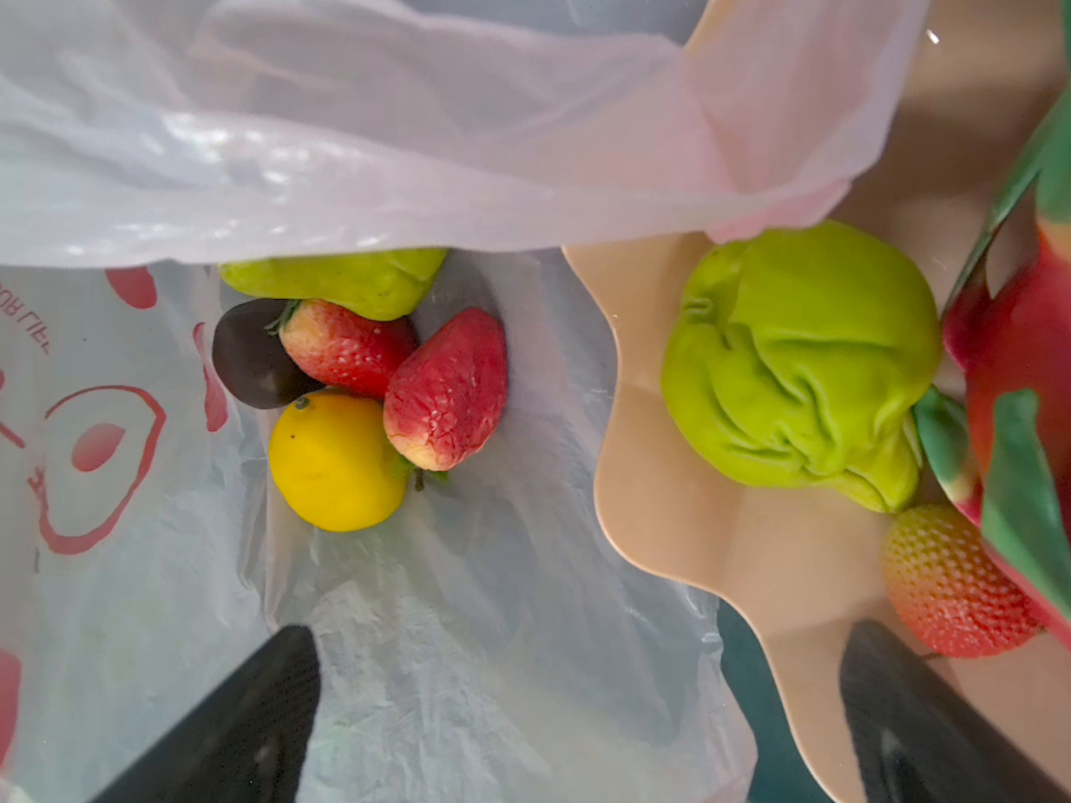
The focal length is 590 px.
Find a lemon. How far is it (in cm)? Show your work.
Pixel: (338, 464)
Edges: (304, 397), (371, 527)
Size in pixels = √((371 − 304)² + (527 − 397)²) = 146 px
Physical size ≈ 7.2 cm
Depth = focal length × physical size / size in pixels = 590 × 7.2 / 146 = 29.1 cm
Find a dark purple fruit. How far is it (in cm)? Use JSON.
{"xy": [251, 366], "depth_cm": 30.6}
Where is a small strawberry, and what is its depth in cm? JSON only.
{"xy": [953, 582], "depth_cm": 15.4}
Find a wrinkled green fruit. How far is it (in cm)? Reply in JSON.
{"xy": [801, 362], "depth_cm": 12.9}
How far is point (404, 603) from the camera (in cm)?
29.9
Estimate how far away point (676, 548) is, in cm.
18.7
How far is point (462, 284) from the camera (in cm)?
28.4
